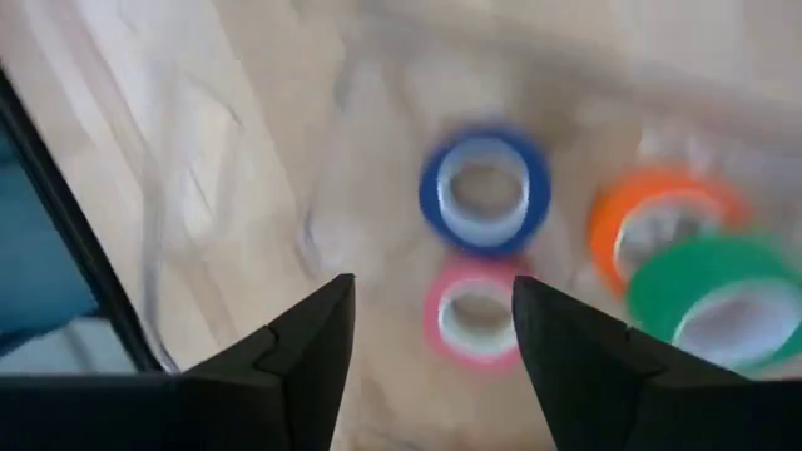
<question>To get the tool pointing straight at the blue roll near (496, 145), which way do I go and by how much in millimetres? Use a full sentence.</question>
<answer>Relative to where the gripper currently aims, the blue roll near (496, 145) lies 32 millimetres right and 25 millimetres up.</answer>
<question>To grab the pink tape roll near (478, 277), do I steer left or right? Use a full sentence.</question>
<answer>To grasp the pink tape roll near (478, 277), the jaws have to slide right.</answer>
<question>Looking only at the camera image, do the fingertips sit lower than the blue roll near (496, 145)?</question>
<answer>Yes.</answer>
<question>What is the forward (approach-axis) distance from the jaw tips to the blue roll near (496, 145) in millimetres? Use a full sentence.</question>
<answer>In the pointing direction, the distance still to close between the jaws and the blue roll near (496, 145) is 83 millimetres.</answer>
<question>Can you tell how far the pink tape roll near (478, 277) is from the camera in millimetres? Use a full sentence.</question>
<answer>Looking through the camera, the pink tape roll near (478, 277) is about 216 millimetres away.</answer>
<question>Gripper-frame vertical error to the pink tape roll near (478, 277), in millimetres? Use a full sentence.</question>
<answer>The up/down offset of the pink tape roll near (478, 277) from the tool axis, in the tool frame, is 47 millimetres down.</answer>
